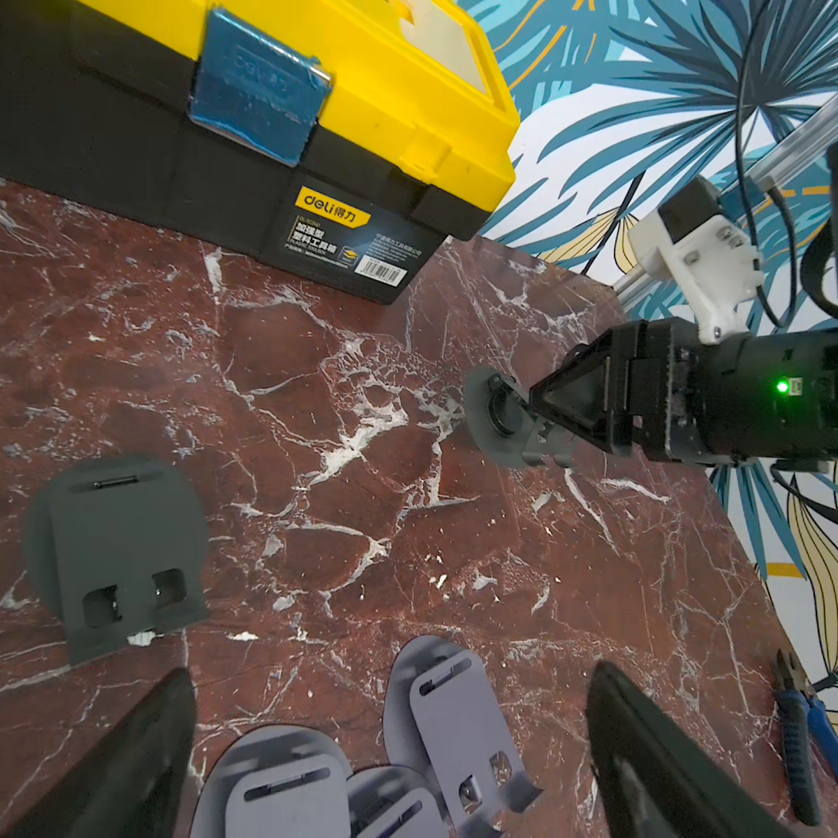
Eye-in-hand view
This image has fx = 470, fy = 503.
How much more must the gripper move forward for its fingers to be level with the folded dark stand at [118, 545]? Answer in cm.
around 11.5 centimetres
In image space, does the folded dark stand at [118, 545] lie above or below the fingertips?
above
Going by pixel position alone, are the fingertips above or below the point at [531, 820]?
above
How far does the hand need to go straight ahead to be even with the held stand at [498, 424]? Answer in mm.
around 267 millimetres
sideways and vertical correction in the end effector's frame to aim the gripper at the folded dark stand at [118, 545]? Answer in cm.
left by 13.2 centimetres, down by 6.7 centimetres
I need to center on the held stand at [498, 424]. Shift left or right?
right
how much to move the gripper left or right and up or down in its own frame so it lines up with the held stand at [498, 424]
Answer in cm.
right by 8.5 centimetres, down by 8.5 centimetres
